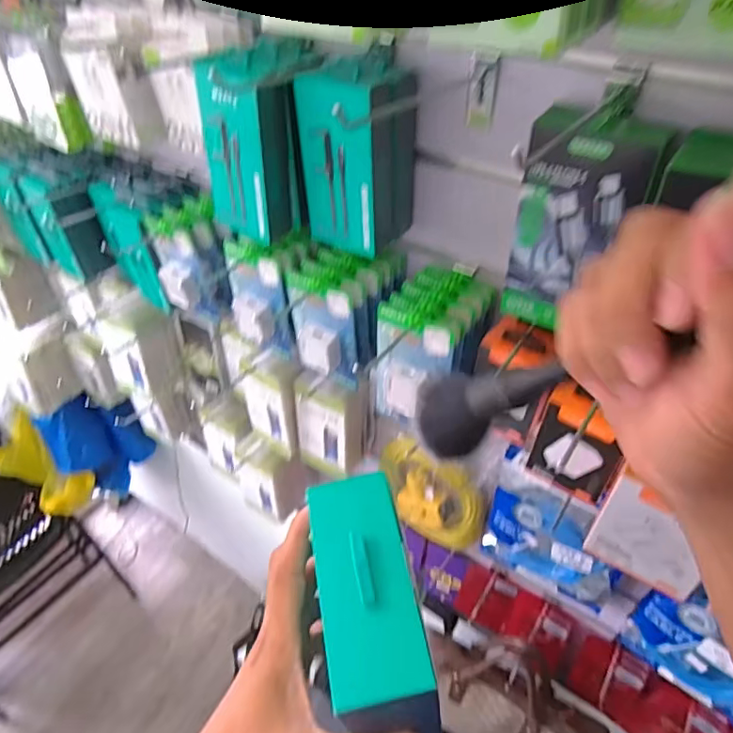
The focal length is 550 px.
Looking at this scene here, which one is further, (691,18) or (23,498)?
(23,498)

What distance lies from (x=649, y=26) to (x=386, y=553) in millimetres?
332

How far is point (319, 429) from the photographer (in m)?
0.819

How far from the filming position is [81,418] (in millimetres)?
1361

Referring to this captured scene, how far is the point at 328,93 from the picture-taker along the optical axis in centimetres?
46.2

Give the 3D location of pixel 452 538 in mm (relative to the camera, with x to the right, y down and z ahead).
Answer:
(133, 267, 851)

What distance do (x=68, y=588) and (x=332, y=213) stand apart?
178.3 cm

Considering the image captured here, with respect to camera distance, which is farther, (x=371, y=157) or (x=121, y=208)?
(x=121, y=208)

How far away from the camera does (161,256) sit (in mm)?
702

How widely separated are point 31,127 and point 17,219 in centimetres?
19.2

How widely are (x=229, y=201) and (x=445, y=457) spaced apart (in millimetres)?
379

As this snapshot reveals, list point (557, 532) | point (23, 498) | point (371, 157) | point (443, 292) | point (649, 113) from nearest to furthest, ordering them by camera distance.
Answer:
point (649, 113), point (371, 157), point (443, 292), point (557, 532), point (23, 498)

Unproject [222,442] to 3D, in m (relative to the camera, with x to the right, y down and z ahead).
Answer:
(-0.269, 0.141, 1.027)

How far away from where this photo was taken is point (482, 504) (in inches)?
30.65

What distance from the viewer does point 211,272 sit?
0.695m

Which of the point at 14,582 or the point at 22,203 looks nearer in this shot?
the point at 22,203

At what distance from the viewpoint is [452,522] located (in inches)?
32.25

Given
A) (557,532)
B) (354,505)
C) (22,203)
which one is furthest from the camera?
(22,203)

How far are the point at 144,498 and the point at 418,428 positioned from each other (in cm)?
212.5

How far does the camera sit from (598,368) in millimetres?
208

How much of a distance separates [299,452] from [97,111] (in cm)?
53.8

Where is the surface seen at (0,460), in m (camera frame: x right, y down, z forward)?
(-0.900, 0.230, 1.352)

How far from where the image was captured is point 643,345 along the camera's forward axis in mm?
184
